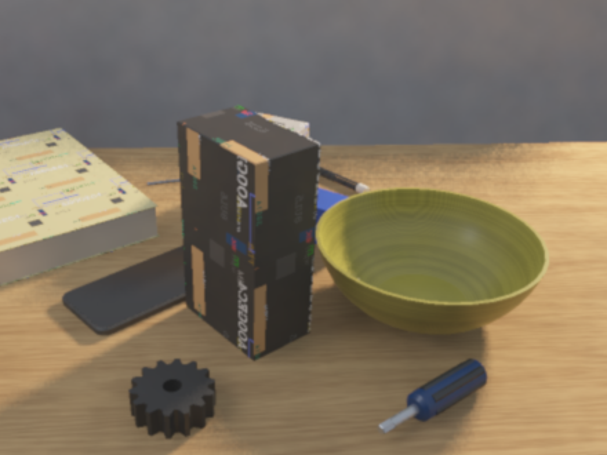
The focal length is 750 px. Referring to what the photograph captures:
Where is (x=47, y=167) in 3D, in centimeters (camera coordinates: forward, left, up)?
(78.7, 26.7, 6.3)

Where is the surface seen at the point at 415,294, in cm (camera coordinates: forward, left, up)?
(66.2, -9.9, -5.9)

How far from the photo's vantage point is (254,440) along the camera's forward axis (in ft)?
1.66

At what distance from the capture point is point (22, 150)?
82.0 centimetres

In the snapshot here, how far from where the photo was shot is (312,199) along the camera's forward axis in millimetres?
548

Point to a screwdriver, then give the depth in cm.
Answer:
(440, 393), 52.3 cm

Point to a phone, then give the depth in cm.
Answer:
(130, 294), 63.7 cm

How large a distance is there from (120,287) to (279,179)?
0.683 ft

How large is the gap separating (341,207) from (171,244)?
0.565 feet

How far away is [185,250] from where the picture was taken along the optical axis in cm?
60.7

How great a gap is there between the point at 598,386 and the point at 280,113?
710 mm

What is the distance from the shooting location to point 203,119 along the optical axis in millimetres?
561

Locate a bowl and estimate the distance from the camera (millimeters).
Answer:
(431, 258), 703 millimeters

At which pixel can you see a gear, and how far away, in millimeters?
(173, 397), 509 millimeters

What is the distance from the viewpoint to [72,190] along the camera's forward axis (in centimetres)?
74.2

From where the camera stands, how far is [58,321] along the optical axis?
613 mm

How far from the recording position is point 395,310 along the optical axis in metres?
0.56
